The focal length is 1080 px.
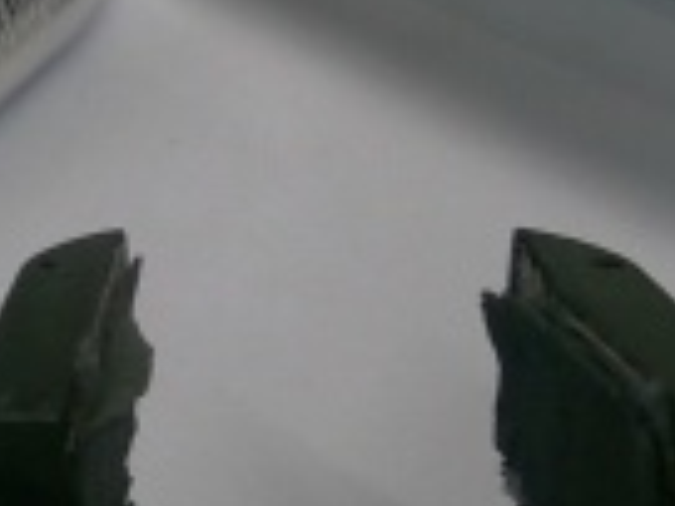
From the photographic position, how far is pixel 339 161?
178mm

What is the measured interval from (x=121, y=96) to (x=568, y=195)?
7.7 centimetres

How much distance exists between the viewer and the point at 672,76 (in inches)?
7.23

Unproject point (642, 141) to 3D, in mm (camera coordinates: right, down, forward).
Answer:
(48, -18, 177)

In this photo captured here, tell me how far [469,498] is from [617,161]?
0.06 meters

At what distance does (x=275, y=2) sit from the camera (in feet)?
0.65

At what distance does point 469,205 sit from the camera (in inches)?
6.79

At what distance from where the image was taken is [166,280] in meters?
0.17

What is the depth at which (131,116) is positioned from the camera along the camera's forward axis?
185mm

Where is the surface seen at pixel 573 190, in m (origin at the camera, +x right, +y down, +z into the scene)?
(0.036, -0.010, 0.173)

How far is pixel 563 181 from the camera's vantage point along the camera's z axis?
0.17 meters

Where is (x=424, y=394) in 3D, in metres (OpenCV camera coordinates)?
(0.012, 0.020, 0.155)

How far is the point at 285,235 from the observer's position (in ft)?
0.56

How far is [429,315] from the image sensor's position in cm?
16.2
